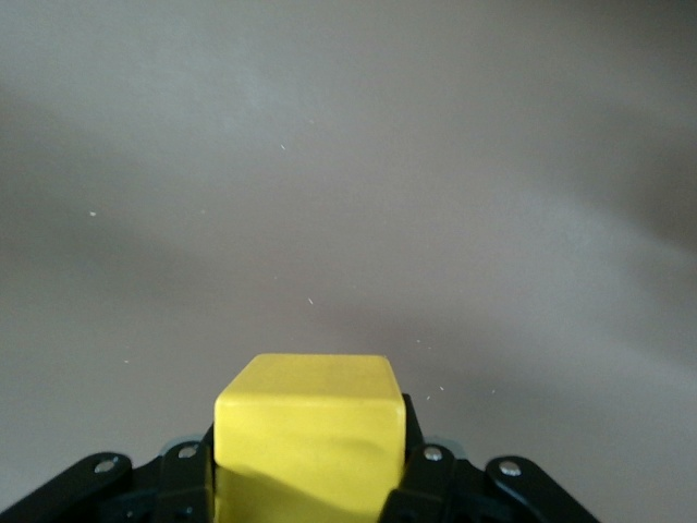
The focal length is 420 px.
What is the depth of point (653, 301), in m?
0.394
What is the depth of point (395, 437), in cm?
10.7
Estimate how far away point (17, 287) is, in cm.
40.6
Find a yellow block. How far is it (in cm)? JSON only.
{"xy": [310, 425], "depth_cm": 10.6}
